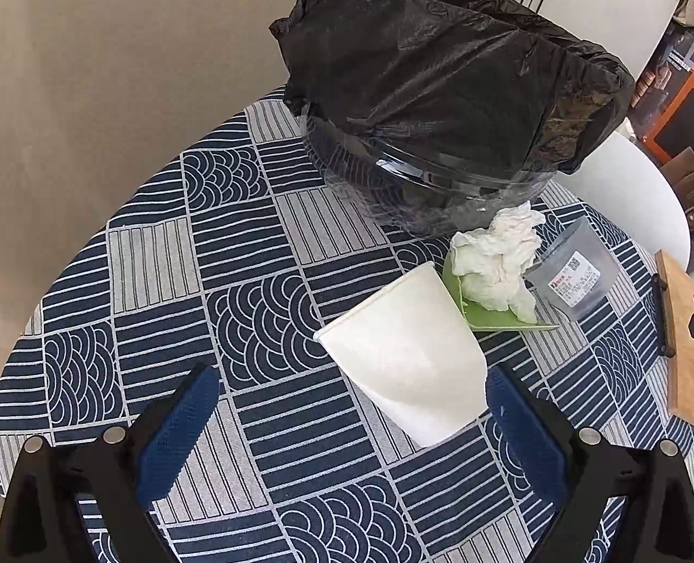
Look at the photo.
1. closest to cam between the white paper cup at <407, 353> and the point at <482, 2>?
The white paper cup at <407, 353>
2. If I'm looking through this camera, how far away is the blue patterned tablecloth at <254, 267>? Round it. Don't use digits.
Twenty-four centimetres
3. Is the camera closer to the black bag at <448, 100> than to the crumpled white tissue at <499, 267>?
Yes
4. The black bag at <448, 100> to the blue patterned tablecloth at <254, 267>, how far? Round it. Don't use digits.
Seventeen centimetres
